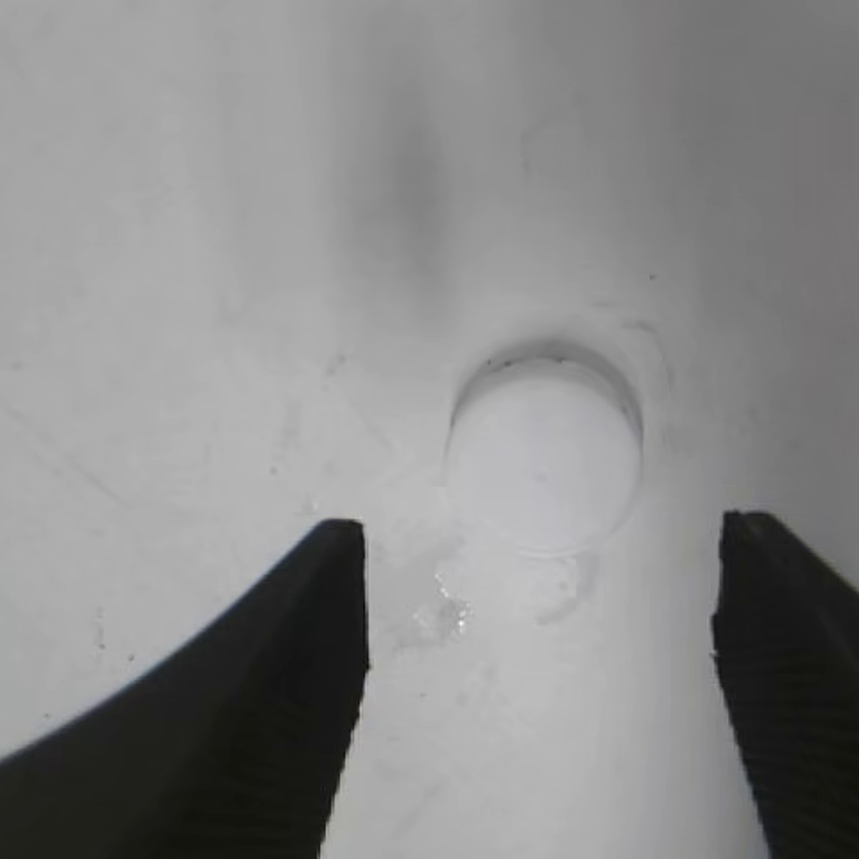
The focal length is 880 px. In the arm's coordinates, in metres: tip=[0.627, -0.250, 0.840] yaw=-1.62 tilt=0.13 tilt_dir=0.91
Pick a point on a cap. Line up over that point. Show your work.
Cap: at (544, 450)
Where the gripper would land: (567, 446)
Gap right in the picture ≈ -0.004 m
Gap up in the picture ≈ -0.001 m
Picture right, in the arm's axes = (cos(yaw), sin(yaw)) = (cos(-1.62), sin(-1.62)) = (-0.049, -0.999)
Picture up, in the arm's axes = (-sin(yaw), cos(yaw)) = (0.999, -0.049)
Move = gap right * picture right + gap up * picture up = -0.004 * (-0.049, -0.999) + (-0.001) * (0.999, -0.049) = (-0.001, 0.004) m
Goal = tip + move = (0.627, -0.250) + (-0.001, 0.004) = (0.626, -0.246) m
Distance to move = sqrt((-0.001)^2 + 0.004^2) = 0.004 m
Lined up before the move (within 0.02 m)? 0.004 < 0.02, so yes
